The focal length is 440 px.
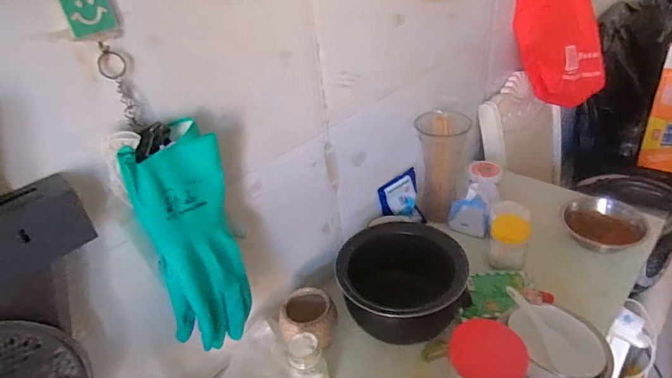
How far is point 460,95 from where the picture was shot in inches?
42.21

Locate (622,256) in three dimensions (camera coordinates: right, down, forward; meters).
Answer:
(0.584, 0.138, 0.894)

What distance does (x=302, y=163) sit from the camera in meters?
0.761

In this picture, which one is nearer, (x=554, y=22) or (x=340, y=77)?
(x=340, y=77)

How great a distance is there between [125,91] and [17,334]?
0.282 metres

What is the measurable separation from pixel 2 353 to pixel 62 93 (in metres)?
0.281

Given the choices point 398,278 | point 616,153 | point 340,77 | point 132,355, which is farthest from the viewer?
point 616,153

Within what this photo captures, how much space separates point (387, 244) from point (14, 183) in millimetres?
579

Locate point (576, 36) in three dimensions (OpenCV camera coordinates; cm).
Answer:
(64.8, -41.0, 118.3)

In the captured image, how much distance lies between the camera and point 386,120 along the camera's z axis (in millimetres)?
892

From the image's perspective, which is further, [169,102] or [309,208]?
[309,208]

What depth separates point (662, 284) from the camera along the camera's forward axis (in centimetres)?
119.6

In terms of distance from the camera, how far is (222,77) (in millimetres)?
577

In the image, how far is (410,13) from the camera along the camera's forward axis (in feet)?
2.698

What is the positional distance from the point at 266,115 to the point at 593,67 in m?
1.025

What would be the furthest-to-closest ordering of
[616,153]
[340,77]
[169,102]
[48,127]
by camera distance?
[616,153], [340,77], [169,102], [48,127]

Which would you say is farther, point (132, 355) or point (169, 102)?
point (132, 355)

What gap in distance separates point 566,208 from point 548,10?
53.4 cm

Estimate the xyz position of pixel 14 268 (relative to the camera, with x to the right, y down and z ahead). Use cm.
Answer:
(-31.6, 7.8, 43.2)

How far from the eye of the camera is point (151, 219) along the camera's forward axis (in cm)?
53.9

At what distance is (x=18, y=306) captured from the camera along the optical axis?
45.1 cm

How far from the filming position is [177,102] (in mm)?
542

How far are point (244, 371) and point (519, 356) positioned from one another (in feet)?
1.401
